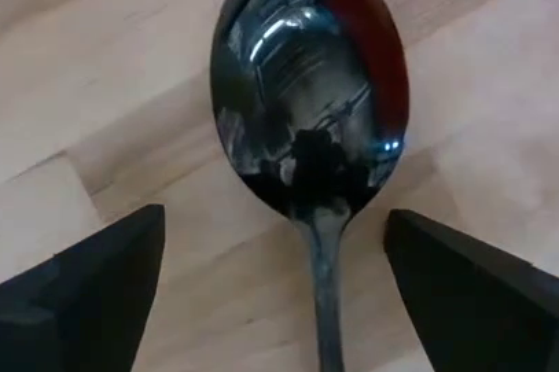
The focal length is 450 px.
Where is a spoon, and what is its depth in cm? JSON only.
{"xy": [309, 65], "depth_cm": 9.2}
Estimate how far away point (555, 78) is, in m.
0.108
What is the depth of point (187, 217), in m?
0.116
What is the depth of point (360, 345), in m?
0.114
